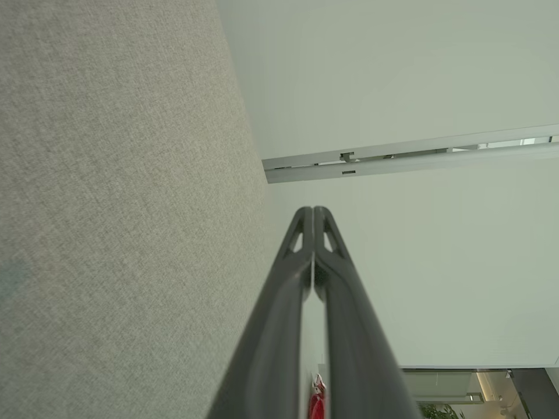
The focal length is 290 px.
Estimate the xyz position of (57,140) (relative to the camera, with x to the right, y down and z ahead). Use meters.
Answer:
(-0.116, -0.036, 0.153)

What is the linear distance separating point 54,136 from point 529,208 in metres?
0.975

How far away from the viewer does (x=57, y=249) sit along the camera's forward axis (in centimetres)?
15.1

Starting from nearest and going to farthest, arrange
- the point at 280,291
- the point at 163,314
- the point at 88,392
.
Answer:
the point at 280,291 → the point at 88,392 → the point at 163,314

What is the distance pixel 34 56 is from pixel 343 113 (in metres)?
0.603

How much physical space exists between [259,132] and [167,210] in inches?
21.26

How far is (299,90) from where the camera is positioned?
0.647 m

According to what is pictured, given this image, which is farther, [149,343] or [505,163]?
[505,163]

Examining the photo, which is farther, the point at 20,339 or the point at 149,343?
the point at 149,343

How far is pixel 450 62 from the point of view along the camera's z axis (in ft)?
1.800

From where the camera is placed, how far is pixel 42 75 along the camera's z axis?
147 mm

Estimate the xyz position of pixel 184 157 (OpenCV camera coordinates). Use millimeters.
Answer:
(-81, -45, 250)

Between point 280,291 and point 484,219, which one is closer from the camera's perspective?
point 280,291

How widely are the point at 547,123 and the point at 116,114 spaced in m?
0.832

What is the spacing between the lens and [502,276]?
0.841m

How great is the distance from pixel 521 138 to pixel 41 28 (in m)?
0.839

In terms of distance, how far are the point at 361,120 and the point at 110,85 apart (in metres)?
0.578

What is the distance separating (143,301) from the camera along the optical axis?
0.200 metres

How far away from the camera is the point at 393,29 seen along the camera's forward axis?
53.8cm

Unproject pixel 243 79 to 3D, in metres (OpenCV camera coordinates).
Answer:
(-0.082, -0.305, 0.658)

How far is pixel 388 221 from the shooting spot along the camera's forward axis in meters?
0.806

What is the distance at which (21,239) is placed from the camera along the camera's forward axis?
0.136 m

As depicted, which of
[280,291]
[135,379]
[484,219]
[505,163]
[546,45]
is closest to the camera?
[280,291]
